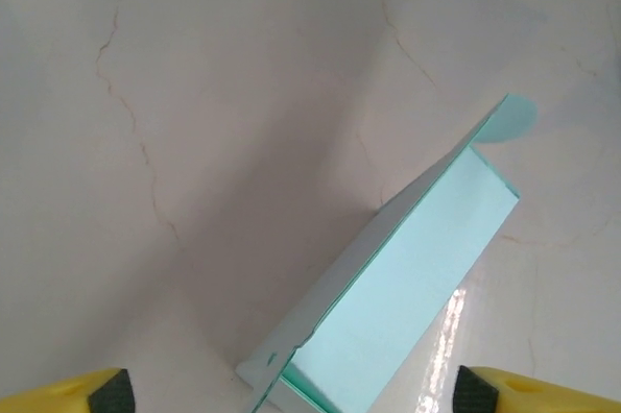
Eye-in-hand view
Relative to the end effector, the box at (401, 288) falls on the right.
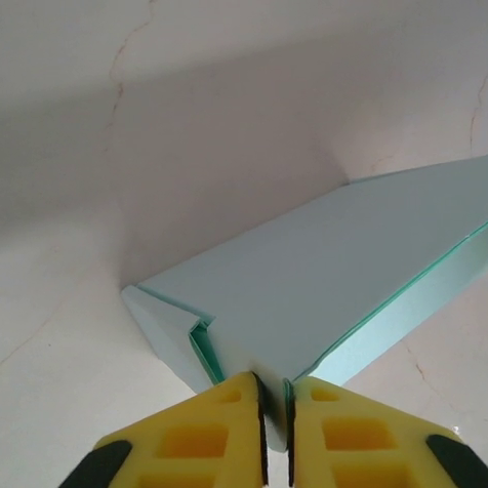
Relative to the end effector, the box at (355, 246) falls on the right.
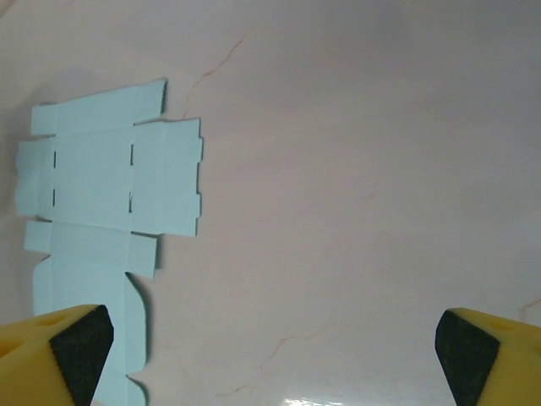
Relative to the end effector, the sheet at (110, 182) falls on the left.
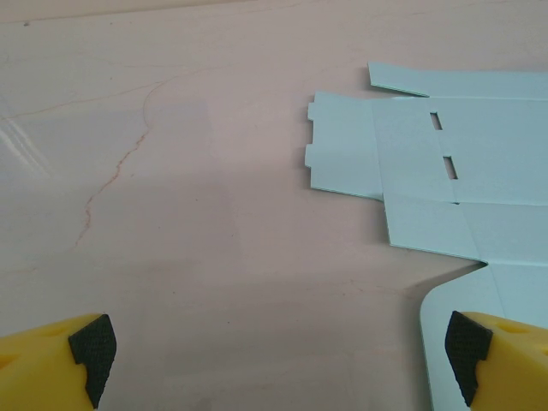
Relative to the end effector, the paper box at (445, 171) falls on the right.
